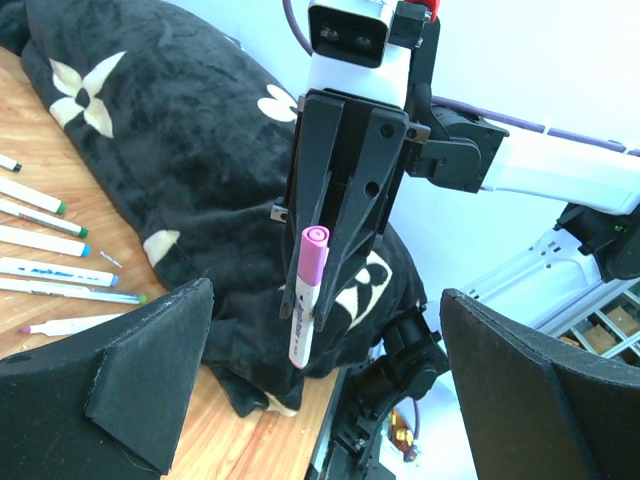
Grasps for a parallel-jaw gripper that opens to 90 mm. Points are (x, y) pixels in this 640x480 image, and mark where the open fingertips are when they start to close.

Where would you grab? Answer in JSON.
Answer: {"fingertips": [[48, 314], [58, 346]]}

